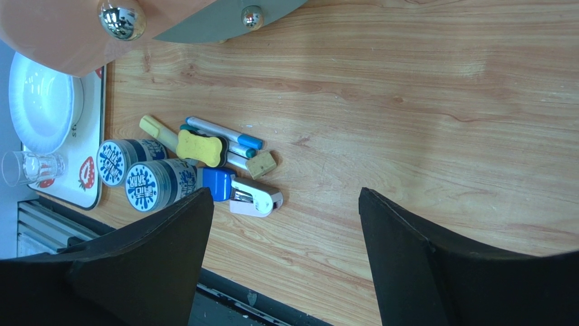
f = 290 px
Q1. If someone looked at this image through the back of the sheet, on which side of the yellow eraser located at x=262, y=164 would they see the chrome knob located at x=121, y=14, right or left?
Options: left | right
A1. right

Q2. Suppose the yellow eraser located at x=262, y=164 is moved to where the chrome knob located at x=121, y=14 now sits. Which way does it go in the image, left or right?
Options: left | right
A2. left

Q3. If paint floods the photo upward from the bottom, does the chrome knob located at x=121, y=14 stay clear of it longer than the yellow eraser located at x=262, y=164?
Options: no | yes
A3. yes

